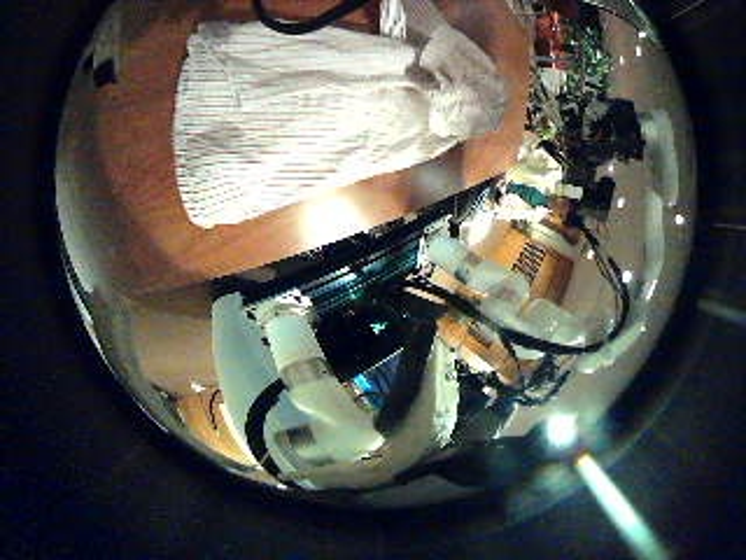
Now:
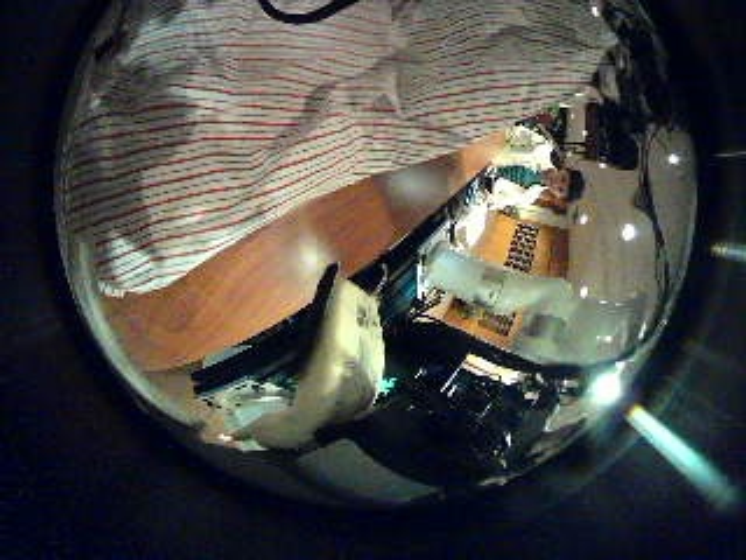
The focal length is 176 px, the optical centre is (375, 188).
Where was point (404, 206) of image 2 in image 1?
[417, 193]
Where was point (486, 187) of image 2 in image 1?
[494, 197]
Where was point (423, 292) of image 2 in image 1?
[421, 263]
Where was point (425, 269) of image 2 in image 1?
[425, 244]
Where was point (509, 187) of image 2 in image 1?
[518, 203]
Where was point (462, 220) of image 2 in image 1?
[468, 221]
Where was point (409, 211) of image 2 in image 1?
[421, 196]
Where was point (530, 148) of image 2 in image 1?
[543, 171]
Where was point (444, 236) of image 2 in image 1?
[444, 224]
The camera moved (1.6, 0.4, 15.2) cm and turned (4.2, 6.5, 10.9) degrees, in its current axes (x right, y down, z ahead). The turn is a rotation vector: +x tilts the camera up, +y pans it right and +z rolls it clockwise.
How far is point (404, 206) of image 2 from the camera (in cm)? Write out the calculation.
Same point in image 1: (417, 193)
Lens distortion: small
Corrected for the turn = (417, 193) rotated by (-4.2, -6.5, -10.9) degrees = (398, 200)
Disparity in x = 398 - 404 = -6 px, too small to triangulate
Estimated depth ≈ 17.1 cm
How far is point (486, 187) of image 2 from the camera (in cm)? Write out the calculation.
Same point in image 1: (494, 197)
Lens distortion: too large to triangulate
Estimated depth ≈ 79.7 cm
